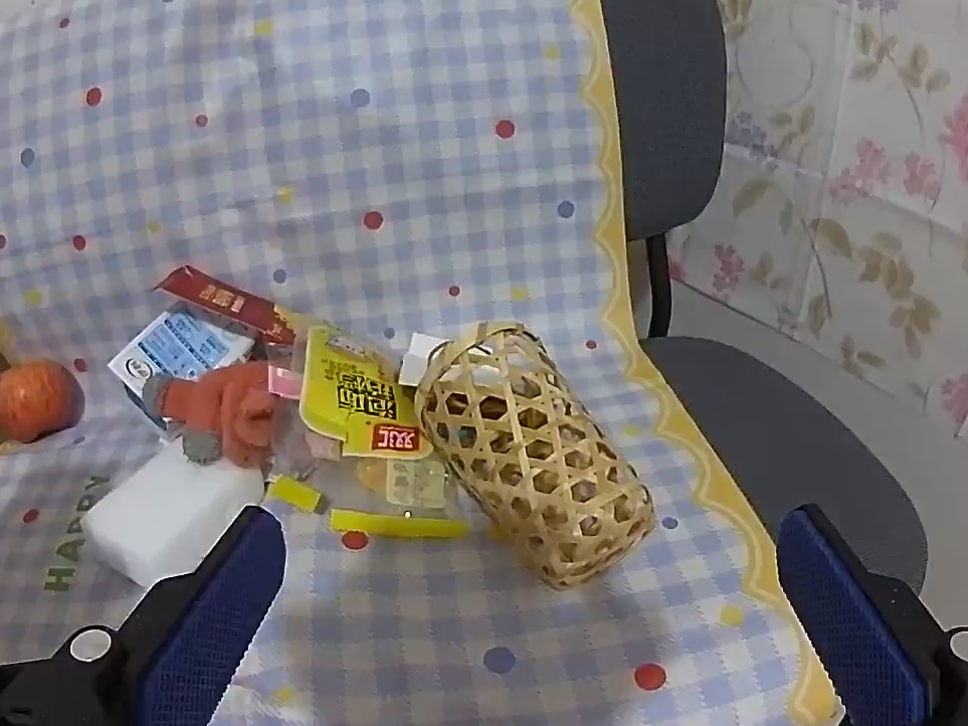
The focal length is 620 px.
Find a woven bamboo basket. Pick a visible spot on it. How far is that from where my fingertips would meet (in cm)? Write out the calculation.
Where the fingertips would meet: at (533, 512), depth: about 12.9 cm
Woven bamboo basket: at (533, 451), depth: about 30.7 cm
Forward = object depth - fingertip depth = 30.7 - 12.9 = 17.8 cm
Right of the fingertips: about 0.1 cm
Down from the fingertips: about 1.9 cm
Distance = sqrt(forward^2 + right^2 + down^2) = sqrt(17.8^2 + 0.1^2 + 1.9^2) = 17.9 cm
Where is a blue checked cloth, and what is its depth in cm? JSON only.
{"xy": [281, 130], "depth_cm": 43.3}
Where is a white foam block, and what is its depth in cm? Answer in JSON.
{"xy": [166, 517], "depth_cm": 28.9}
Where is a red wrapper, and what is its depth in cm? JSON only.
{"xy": [221, 301], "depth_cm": 41.5}
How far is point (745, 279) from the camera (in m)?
0.669
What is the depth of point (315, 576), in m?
0.301
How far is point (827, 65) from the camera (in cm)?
49.4
